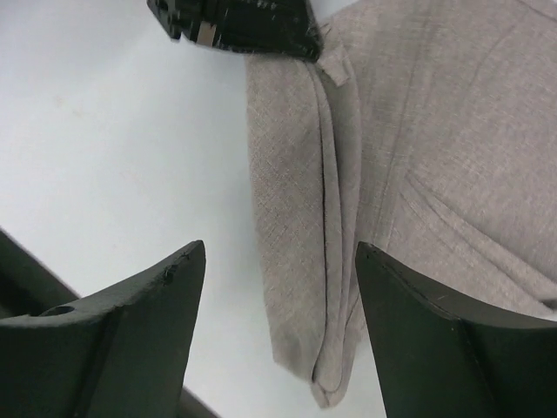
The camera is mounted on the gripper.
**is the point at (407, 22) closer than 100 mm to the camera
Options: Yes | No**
No

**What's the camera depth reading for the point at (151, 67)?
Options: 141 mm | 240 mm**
240 mm

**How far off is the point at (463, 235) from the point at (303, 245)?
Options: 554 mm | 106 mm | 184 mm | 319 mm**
106 mm

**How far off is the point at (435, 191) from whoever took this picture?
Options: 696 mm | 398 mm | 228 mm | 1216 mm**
228 mm

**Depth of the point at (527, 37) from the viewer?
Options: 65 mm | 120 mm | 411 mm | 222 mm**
222 mm

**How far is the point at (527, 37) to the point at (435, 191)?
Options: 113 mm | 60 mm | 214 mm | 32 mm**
113 mm

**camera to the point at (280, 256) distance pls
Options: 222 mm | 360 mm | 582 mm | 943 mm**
222 mm

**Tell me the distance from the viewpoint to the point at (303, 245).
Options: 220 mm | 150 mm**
220 mm

